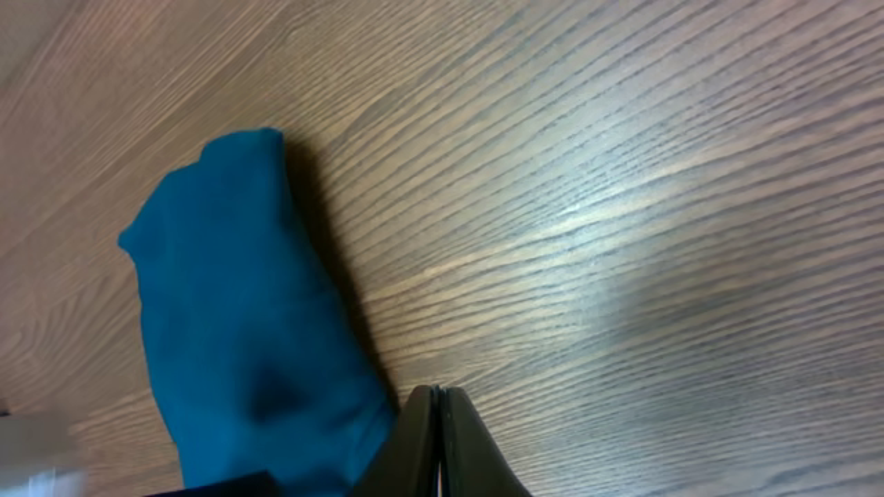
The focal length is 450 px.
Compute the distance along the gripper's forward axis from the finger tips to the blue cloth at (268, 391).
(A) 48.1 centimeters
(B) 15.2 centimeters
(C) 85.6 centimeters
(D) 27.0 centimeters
(B) 15.2 centimeters
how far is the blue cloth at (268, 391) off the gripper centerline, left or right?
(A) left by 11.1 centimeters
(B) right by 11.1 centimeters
(A) left by 11.1 centimeters
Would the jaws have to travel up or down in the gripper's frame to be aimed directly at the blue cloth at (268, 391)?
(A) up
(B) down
(B) down
